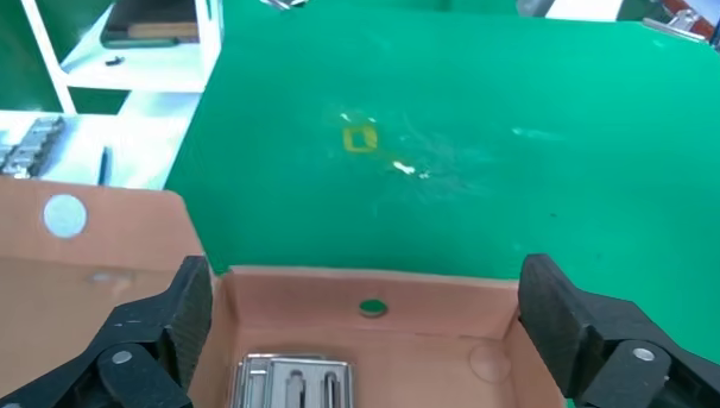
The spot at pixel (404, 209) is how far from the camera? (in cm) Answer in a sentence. The image puts the spot at pixel (404, 209) at a depth of 41.7cm.
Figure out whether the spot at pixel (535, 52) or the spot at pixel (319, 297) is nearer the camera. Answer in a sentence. In this photo, of the spot at pixel (319, 297) and the spot at pixel (535, 52), the one closer to the camera is the spot at pixel (319, 297).
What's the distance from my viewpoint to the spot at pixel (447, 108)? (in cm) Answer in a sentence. The estimated depth of the spot at pixel (447, 108) from the camera is 52.9cm.
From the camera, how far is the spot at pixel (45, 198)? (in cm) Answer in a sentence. The spot at pixel (45, 198) has a depth from the camera of 27.0cm.
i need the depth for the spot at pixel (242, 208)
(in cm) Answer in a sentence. The camera's distance to the spot at pixel (242, 208) comes out to 40.2cm.
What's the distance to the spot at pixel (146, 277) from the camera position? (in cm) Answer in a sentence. From where the picture was taken, the spot at pixel (146, 277) is about 27.6cm away.
